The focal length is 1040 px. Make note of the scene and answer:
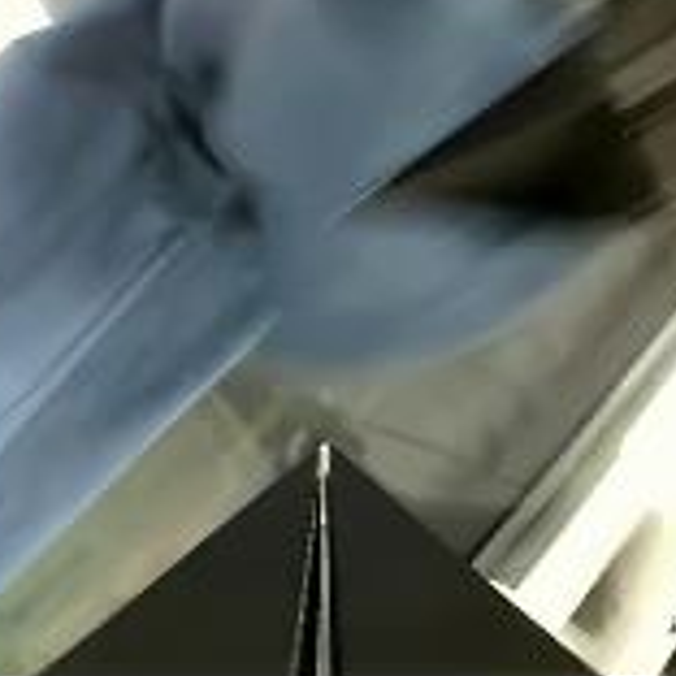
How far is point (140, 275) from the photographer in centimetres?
51.0

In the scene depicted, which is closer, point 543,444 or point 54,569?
point 54,569

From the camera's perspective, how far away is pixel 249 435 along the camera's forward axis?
21.68 inches

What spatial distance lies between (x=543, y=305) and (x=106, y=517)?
1.094 ft

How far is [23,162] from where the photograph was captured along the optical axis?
47.3 centimetres

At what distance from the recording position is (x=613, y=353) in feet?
2.417

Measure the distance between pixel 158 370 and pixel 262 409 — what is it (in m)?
0.068

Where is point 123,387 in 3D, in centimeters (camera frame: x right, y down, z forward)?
(-10.4, 2.4, 50.3)

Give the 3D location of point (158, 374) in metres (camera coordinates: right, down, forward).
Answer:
(-0.089, 0.018, 0.514)

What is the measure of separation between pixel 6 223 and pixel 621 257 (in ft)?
1.474

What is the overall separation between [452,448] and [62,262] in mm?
272

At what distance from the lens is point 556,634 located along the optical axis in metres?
0.659

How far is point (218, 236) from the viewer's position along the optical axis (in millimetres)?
535

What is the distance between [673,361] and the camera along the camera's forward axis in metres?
0.773

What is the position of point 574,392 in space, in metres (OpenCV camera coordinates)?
(0.160, 0.037, 0.709)

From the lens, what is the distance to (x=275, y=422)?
1.840 ft

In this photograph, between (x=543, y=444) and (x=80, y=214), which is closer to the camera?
(x=80, y=214)

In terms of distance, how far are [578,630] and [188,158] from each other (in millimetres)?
389

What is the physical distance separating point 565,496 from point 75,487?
1.137 feet

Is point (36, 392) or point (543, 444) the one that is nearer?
point (36, 392)

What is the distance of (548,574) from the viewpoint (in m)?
0.660
